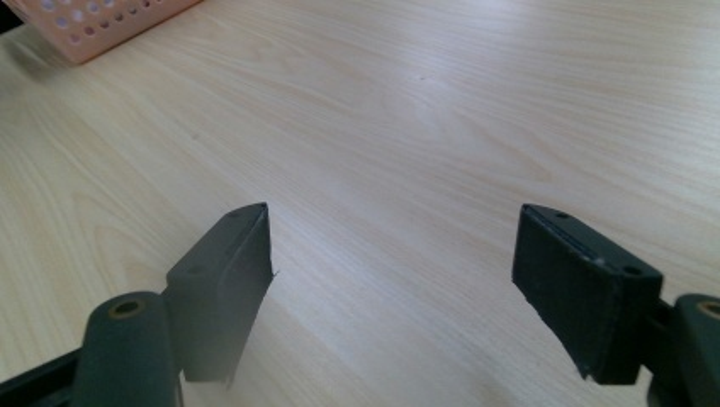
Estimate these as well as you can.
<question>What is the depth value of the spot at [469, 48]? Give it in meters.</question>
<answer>Somewhere near 0.265 meters.</answer>
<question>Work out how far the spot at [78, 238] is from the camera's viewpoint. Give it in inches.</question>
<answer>8.3 inches or so.</answer>
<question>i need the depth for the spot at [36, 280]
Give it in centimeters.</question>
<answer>It's about 19.7 centimeters away.</answer>
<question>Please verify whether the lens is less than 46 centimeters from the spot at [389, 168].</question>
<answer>Yes.</answer>
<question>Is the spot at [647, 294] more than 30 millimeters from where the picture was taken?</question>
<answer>Yes.</answer>
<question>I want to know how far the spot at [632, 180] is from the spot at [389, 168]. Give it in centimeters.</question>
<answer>About 11.9 centimeters apart.</answer>
